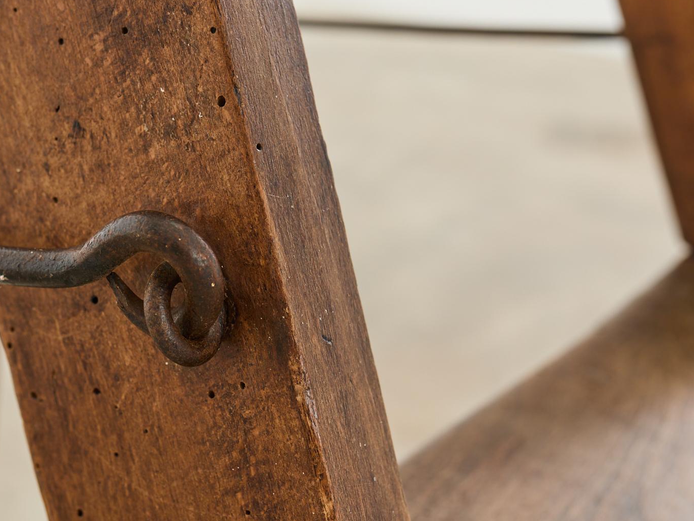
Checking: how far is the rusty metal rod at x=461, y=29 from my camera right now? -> Around 68.2 centimetres.
